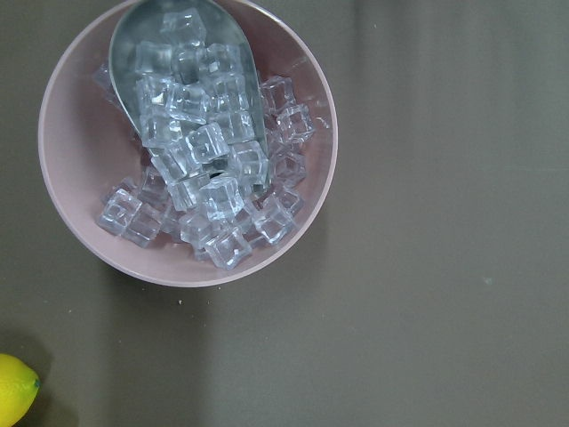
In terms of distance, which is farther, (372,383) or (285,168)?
(372,383)

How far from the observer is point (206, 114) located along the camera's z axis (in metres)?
0.285

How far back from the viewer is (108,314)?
0.369 metres

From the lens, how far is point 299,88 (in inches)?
12.33

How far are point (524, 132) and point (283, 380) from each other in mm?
313

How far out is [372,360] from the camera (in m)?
0.372

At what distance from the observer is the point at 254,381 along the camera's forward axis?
1.216ft

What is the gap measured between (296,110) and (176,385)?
26.3 cm

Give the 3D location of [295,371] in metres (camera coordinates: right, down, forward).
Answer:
(0.009, 0.144, 0.371)

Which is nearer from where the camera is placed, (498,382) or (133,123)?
(133,123)

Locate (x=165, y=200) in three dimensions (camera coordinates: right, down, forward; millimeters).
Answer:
(-92, -9, 315)

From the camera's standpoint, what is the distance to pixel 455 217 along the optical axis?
0.372m

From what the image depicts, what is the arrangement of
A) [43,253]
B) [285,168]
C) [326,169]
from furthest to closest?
[43,253], [285,168], [326,169]

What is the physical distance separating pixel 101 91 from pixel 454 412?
405 mm

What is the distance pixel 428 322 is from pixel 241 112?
0.248 m

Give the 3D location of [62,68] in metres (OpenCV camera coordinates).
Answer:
(-0.149, -0.096, 0.274)

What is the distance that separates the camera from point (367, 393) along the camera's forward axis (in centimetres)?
37.2

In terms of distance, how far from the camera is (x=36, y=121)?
36.8 centimetres

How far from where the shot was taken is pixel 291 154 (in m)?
0.328

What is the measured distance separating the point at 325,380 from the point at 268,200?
0.593 ft

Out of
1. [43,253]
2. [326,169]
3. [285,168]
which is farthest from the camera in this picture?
[43,253]

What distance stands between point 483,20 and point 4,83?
0.435 m

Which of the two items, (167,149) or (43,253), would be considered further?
(43,253)
